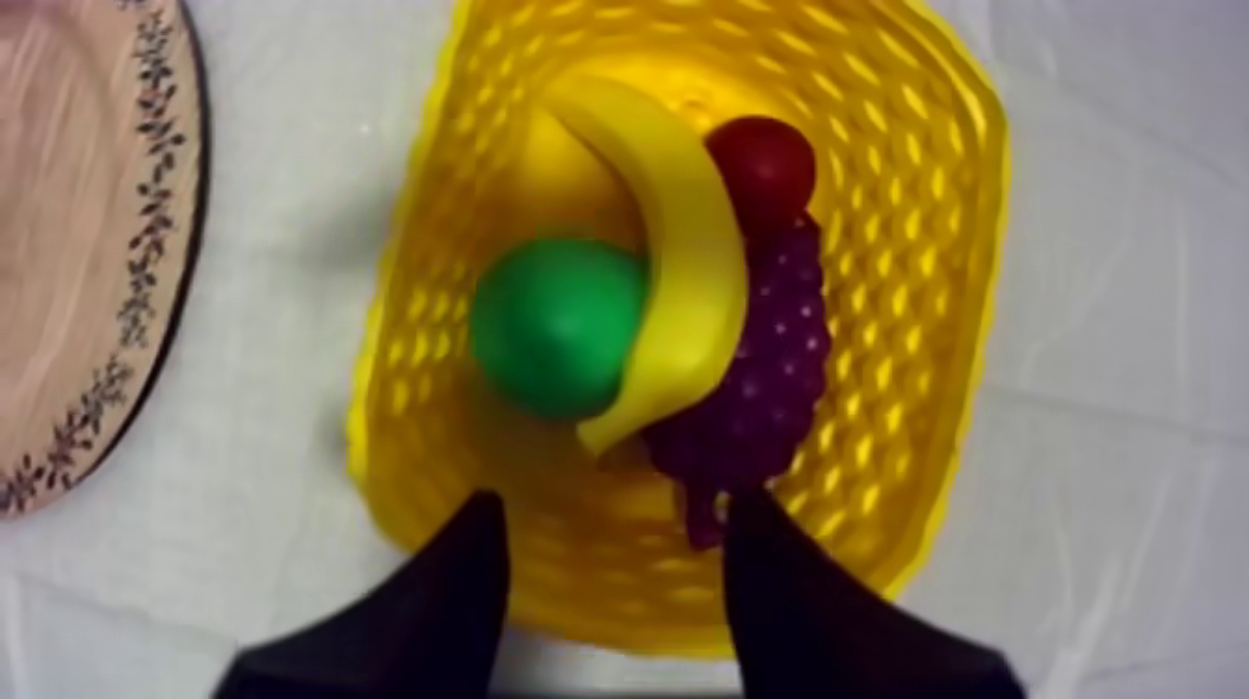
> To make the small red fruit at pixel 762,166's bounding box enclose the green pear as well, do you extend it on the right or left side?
left
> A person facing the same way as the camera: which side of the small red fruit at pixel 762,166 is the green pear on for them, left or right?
left
